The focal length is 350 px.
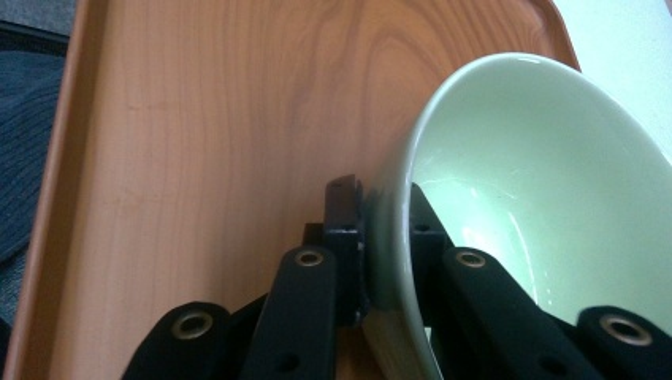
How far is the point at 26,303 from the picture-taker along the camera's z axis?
86mm

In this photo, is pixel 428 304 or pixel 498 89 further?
pixel 498 89

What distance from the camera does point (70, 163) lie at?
0.102 metres

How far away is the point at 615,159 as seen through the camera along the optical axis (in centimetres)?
10.6

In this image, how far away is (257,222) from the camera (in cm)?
12.3

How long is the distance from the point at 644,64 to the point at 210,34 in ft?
1.201

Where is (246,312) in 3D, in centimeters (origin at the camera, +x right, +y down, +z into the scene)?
(-1.8, 2.4, 6.8)

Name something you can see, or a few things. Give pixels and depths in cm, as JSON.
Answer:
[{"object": "green bowl", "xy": [547, 181], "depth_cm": 13.3}]

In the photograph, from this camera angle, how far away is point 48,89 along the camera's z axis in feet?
0.571

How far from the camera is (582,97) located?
0.097m

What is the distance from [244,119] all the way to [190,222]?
1.76 inches

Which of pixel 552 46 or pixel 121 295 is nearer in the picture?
pixel 121 295

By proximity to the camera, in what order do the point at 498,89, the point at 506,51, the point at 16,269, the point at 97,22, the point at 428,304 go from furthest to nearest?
the point at 506,51
the point at 16,269
the point at 97,22
the point at 498,89
the point at 428,304

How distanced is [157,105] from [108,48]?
0.027 meters

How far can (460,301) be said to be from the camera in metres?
0.062

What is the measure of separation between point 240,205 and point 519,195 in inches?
4.49

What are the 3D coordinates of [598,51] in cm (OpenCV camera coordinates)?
(21.2, -11.2, 27.6)

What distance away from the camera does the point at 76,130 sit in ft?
0.346
